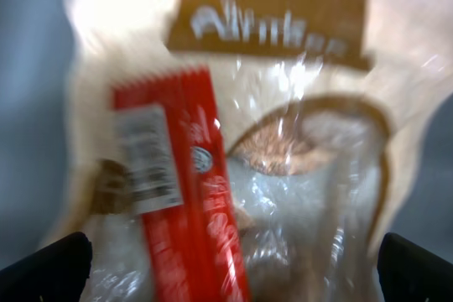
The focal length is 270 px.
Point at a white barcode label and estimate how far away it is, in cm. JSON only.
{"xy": [143, 129], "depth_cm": 8.6}
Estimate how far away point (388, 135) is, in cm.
11.2
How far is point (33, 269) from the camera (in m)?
0.069
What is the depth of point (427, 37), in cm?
11.5
